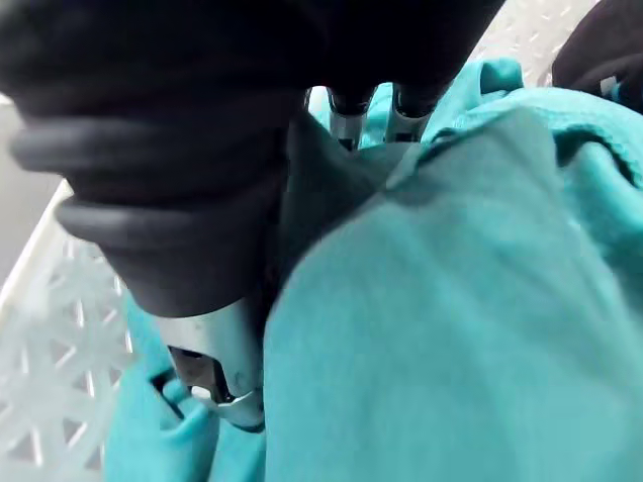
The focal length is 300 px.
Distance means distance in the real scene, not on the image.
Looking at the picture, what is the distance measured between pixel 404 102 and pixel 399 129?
19 millimetres

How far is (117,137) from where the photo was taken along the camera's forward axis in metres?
0.042

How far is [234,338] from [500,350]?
60 mm

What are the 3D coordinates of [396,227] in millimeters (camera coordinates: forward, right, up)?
(78, 19, 3)

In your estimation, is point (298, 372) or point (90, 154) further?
point (298, 372)

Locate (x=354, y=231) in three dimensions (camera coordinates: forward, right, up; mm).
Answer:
(76, 8, 2)

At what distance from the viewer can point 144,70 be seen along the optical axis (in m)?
0.040

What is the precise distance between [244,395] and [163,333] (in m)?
0.027

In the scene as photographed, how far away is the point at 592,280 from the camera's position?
0.081 m

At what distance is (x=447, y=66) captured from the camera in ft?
0.276

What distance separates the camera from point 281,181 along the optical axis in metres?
0.065

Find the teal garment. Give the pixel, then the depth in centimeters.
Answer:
(454, 300), 7.2 centimeters

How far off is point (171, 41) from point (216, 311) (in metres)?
0.048

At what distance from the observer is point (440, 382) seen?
0.205 ft

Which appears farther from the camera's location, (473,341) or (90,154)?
(473,341)

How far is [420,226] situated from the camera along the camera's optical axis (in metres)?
0.080

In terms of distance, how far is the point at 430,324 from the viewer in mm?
69
